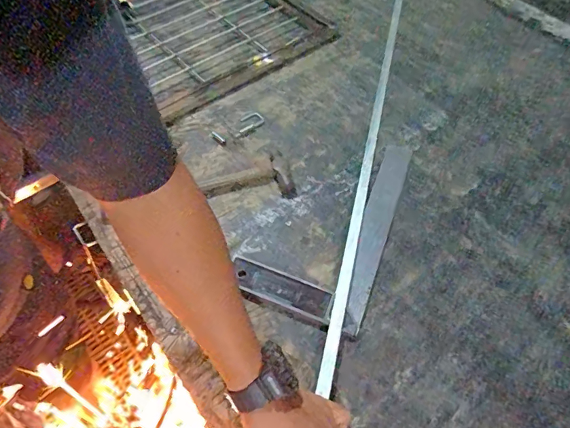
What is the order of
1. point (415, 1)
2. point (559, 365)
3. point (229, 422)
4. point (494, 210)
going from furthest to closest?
1. point (415, 1)
2. point (494, 210)
3. point (559, 365)
4. point (229, 422)

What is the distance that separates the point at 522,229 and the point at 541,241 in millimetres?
29

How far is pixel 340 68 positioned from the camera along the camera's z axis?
2.710 ft

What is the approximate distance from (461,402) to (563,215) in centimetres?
35.4

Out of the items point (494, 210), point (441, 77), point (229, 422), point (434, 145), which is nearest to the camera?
point (229, 422)

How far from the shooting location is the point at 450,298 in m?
0.568

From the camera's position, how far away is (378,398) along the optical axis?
49.5cm

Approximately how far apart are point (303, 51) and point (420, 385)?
642 mm

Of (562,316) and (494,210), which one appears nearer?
(562,316)

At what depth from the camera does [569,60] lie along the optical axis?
89.9cm

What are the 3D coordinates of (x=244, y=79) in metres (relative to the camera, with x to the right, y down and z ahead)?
(-0.079, -0.265, 0.829)

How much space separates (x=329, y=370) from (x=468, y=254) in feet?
0.885

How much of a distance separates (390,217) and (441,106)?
27.7 cm

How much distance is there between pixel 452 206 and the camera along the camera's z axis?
0.662 meters

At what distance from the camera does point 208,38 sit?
0.901m

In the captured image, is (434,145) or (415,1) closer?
(434,145)

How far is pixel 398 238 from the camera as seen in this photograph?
2.026ft

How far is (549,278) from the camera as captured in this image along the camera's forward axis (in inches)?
23.35

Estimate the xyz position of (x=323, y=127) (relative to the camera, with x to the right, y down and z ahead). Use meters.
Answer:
(0.065, -0.149, 0.724)

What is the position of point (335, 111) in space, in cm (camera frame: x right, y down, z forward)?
(9.0, -18.2, 75.0)

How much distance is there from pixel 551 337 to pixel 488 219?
0.184 meters

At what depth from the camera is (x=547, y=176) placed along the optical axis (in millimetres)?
705
